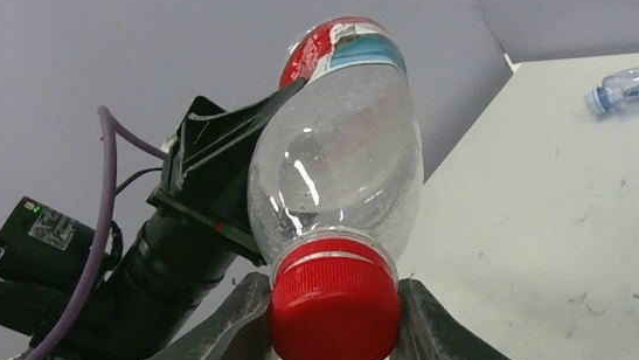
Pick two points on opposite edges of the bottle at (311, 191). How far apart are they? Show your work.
Actual size ≈ 5.3 cm
Edge pixels: (249, 181), (416, 209)
Size in pixels = √((416 − 249)² + (209 − 181)²) = 169 px
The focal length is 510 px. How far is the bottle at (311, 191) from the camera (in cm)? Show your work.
Distance = focal length × actual size / size in pixels = 510 × 5.3 / 169 = 16.0 cm
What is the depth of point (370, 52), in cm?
20.3
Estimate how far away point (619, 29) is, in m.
0.693
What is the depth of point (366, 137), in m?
0.156
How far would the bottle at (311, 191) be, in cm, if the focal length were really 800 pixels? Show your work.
Distance = focal length × actual size / size in pixels = 800 × 5.3 / 169 = 25.1 cm
